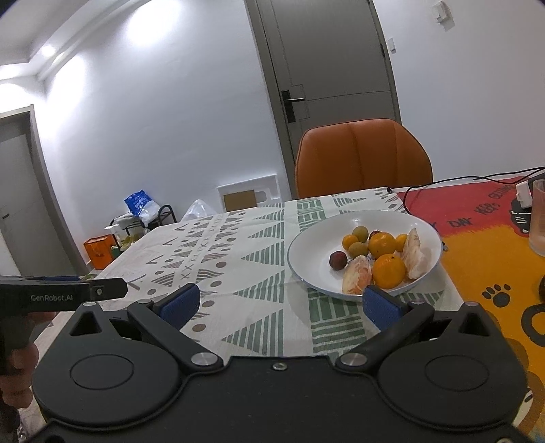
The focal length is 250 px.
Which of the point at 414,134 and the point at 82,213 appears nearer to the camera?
the point at 414,134

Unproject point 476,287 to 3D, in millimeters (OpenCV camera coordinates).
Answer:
(244, 77, 240)

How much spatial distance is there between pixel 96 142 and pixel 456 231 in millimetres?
2594

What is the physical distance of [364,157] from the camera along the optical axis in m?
0.84

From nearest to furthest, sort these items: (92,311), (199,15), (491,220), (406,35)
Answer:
(92,311) → (491,220) → (406,35) → (199,15)

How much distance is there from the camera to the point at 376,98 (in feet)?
5.02

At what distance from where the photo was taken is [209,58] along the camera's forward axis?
4.945 feet

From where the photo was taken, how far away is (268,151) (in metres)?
1.77

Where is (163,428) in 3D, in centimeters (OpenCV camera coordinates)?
(-2.2, 3.8, 3.2)

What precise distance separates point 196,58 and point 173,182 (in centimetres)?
100.4

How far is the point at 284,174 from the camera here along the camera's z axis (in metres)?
1.83

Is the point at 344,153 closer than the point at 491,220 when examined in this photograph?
No

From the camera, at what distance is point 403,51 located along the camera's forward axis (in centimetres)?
113.5

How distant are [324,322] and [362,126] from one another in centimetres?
78.2

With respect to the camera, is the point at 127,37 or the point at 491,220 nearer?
the point at 491,220

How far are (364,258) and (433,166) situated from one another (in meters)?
1.27

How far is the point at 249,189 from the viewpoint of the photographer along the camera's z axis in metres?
1.87

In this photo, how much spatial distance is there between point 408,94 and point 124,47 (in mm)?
2246

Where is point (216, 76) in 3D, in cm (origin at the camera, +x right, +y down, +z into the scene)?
(-45.8, -106.7, 156.4)

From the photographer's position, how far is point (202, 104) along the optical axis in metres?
1.66

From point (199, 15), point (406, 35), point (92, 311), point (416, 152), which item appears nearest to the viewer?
point (92, 311)

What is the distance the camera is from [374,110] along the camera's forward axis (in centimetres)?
156.6

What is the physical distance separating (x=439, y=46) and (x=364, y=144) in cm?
67.4
